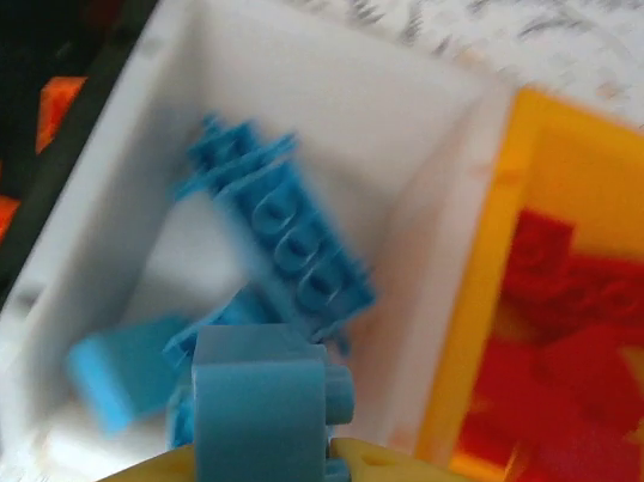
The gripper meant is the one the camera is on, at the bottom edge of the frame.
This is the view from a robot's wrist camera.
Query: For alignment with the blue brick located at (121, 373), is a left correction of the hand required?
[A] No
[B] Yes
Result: [B] Yes
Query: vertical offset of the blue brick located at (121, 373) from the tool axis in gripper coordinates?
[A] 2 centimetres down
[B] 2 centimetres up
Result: [A] 2 centimetres down
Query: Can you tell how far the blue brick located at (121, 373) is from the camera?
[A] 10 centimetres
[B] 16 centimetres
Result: [B] 16 centimetres
